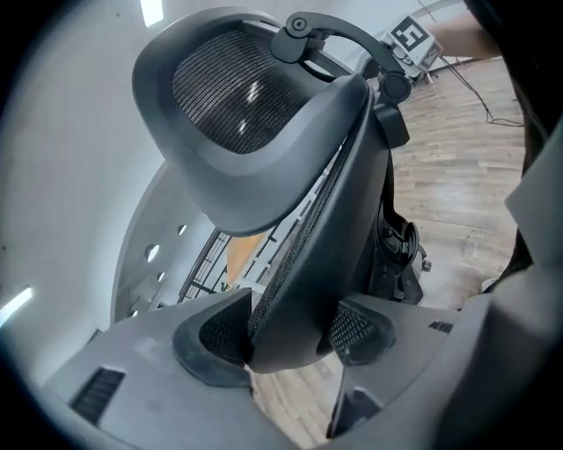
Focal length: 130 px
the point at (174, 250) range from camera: 4.89 m
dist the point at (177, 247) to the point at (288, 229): 5.69 m
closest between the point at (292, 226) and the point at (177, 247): the point at (292, 226)
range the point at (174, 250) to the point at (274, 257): 5.44 m
